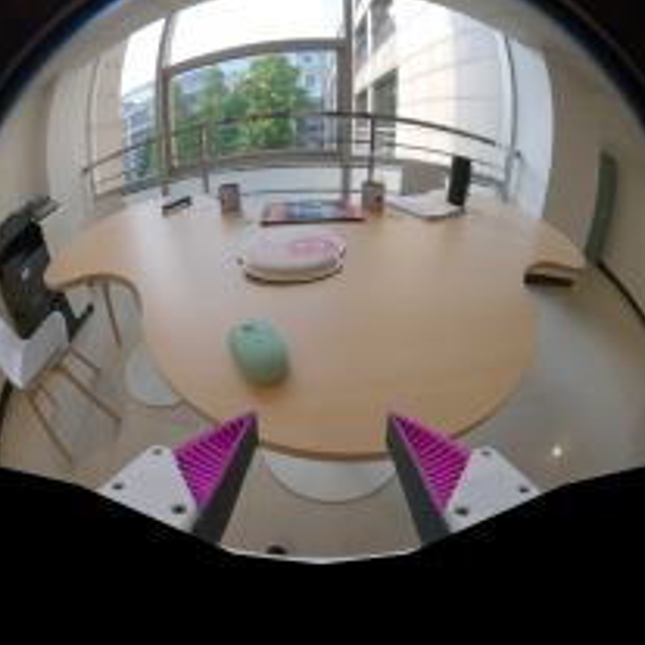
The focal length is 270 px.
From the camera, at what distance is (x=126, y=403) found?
1073mm

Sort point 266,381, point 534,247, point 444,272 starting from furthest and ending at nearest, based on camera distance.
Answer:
1. point 534,247
2. point 444,272
3. point 266,381

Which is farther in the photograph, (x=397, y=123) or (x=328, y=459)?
(x=397, y=123)

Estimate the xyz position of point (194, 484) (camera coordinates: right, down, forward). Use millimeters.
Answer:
(-48, 61, 81)

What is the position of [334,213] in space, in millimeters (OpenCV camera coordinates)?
(35, -303, 717)

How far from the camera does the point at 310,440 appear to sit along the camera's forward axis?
0.245 m

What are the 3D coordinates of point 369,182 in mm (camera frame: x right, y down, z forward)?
(143, -425, 744)

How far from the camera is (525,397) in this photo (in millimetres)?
1102

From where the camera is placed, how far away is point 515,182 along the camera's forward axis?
1775mm

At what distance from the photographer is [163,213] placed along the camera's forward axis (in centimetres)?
81.9

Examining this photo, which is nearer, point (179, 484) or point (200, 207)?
point (179, 484)

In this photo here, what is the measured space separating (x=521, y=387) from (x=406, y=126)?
203.0 cm

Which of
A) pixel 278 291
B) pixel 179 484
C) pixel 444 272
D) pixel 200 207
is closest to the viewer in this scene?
pixel 179 484

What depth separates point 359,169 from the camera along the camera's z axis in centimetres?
191.0

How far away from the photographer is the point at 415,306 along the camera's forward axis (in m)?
0.406

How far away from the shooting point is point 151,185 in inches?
73.01

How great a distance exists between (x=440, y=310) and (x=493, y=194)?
8.153ft

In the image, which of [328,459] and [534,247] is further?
[534,247]

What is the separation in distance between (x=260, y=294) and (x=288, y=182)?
1887 mm

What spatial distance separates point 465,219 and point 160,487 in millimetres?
986

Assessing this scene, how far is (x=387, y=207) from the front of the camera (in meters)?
0.813

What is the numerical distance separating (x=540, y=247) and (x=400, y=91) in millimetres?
1867

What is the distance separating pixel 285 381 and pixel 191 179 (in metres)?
2.298
